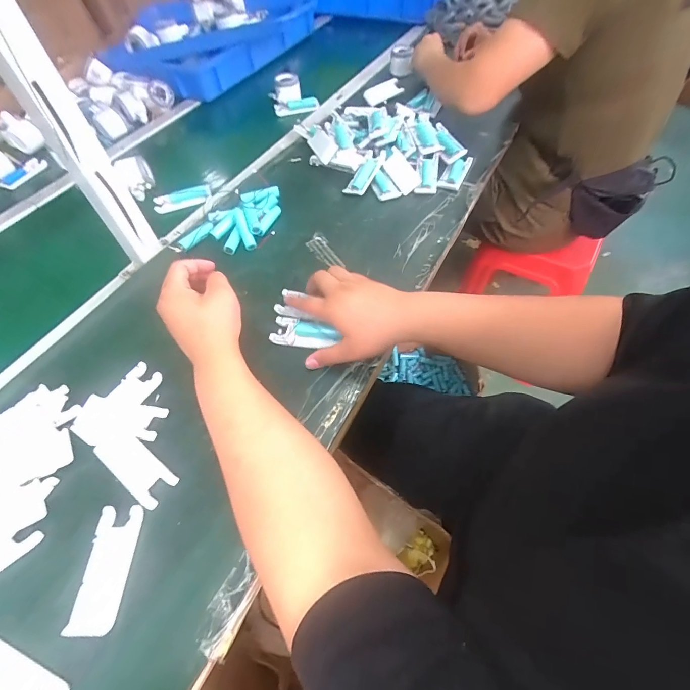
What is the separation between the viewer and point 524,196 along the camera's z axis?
0.836 meters

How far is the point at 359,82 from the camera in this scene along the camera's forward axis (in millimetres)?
916

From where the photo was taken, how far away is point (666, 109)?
779 millimetres

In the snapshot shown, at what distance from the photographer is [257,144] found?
3.462ft

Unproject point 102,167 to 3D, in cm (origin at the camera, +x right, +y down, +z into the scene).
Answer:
(-31.2, -22.9, 47.4)

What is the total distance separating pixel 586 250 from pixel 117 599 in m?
1.062

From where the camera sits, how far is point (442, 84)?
2.734 feet

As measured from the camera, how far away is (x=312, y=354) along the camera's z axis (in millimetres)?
461

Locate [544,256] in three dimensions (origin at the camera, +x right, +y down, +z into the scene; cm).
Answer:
(50.4, -22.3, 93.0)

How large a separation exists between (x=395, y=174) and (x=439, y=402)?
1.370 ft

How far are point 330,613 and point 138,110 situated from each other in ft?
3.552

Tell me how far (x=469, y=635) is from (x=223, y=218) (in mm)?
616

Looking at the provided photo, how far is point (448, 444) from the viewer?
0.555 meters

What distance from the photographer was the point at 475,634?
23.3 cm

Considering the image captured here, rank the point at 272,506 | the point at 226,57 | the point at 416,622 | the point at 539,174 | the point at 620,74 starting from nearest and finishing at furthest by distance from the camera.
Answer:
1. the point at 416,622
2. the point at 272,506
3. the point at 620,74
4. the point at 539,174
5. the point at 226,57

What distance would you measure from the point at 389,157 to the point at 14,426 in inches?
27.18

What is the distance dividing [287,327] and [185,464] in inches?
8.19

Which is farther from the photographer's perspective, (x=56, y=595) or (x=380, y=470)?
(x=380, y=470)

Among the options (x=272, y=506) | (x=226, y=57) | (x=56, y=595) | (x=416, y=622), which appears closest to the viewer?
(x=416, y=622)

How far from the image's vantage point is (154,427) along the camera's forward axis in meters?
0.433

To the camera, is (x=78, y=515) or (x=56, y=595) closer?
(x=56, y=595)

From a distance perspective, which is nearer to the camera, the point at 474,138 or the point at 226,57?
the point at 474,138

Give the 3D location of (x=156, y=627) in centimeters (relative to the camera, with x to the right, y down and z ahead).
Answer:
(-17.0, 25.5, 33.2)
